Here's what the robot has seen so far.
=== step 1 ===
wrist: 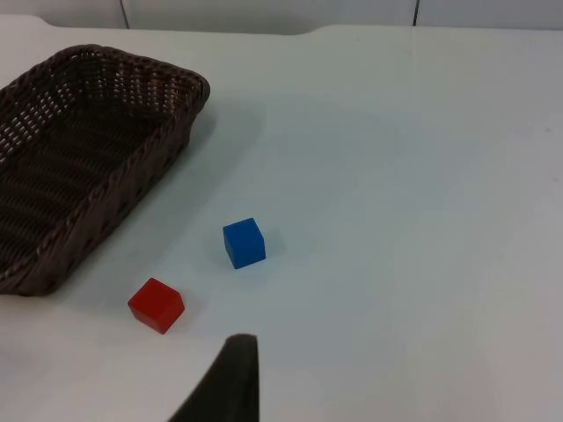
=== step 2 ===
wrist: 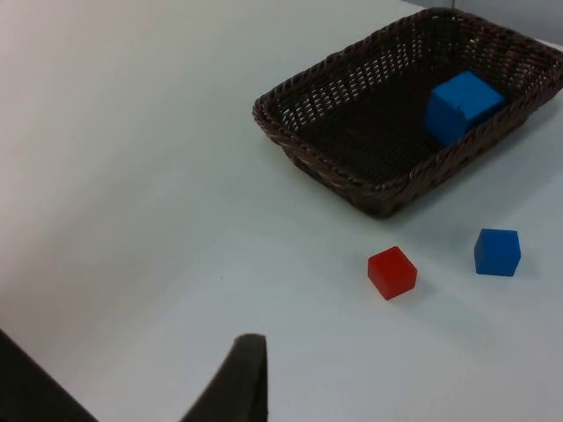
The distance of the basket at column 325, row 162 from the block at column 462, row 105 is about 5.8 in.
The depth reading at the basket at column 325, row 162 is 18.6 in.
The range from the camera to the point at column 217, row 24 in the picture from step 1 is 29.3 in.
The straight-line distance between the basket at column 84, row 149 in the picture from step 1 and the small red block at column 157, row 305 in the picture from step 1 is 8.9 in.
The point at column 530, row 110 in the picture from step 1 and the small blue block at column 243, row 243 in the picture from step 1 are 14.6 in apart.
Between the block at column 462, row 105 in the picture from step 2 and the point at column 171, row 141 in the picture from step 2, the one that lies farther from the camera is the point at column 171, row 141 in the picture from step 2.
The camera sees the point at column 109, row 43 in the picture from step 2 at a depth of 29.6 in.
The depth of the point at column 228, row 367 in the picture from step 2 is 3.9 in.
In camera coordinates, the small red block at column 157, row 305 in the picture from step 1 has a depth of 16.6 in.
